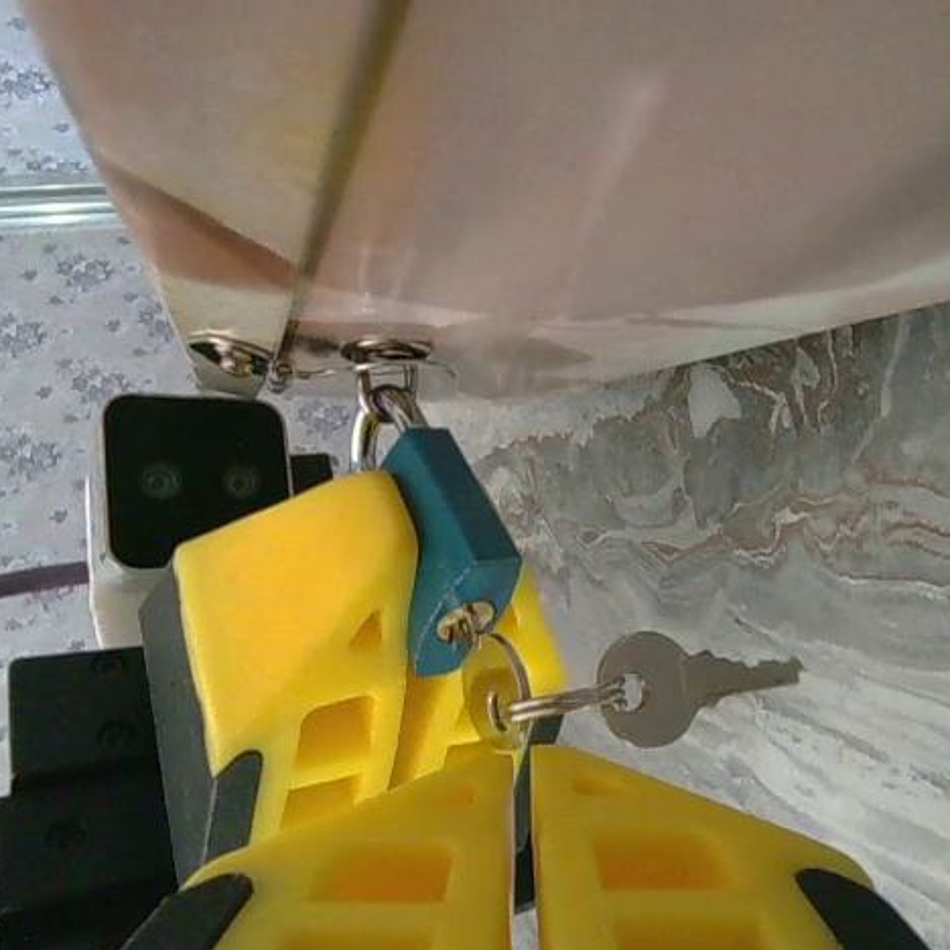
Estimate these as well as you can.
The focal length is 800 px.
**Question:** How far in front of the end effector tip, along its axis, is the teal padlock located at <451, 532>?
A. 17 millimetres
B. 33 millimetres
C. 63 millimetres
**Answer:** A

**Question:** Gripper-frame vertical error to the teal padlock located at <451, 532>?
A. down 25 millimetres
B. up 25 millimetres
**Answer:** B

